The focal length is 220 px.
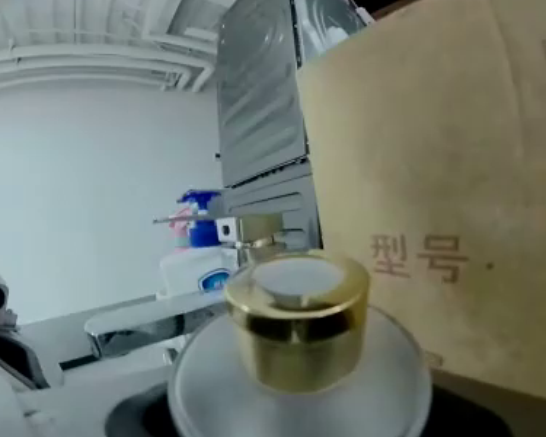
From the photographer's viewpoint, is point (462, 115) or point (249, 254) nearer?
point (462, 115)

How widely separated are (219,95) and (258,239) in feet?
2.984

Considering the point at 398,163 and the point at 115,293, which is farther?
the point at 115,293

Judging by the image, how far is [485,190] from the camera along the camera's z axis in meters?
0.070

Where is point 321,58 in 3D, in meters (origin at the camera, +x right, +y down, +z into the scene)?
(0.029, -0.108, 0.132)

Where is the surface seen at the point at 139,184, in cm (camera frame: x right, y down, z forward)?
(-128.0, -35.2, 200.1)

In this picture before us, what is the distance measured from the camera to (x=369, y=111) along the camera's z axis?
0.370 feet

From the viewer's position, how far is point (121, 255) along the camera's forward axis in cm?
186.6

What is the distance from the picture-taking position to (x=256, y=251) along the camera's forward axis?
7.01 inches

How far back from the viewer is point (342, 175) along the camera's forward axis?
0.139 m

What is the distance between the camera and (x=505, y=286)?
0.207 feet

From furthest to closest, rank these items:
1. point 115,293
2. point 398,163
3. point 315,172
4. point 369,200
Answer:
point 115,293 > point 315,172 > point 369,200 > point 398,163

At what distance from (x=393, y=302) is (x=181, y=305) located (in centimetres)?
15.0

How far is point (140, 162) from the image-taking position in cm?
201.6

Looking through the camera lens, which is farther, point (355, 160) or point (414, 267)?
point (355, 160)

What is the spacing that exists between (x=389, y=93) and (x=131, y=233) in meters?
2.313

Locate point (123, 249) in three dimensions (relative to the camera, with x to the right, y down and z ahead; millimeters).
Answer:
(-1409, 250, 1880)

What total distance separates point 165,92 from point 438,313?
2773 millimetres

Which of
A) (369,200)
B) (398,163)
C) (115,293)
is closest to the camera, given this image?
(398,163)

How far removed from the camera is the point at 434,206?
9.1 centimetres

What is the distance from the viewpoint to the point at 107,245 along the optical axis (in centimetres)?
180.5

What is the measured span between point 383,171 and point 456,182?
4.0 centimetres
